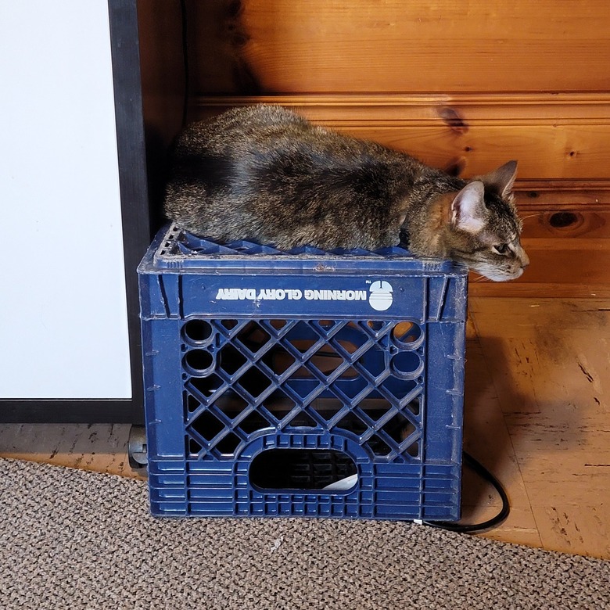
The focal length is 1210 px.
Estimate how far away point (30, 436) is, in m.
1.42
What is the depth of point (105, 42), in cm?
117.9
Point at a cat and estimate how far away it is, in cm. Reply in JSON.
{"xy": [336, 195], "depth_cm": 127.5}
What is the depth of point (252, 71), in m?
1.63
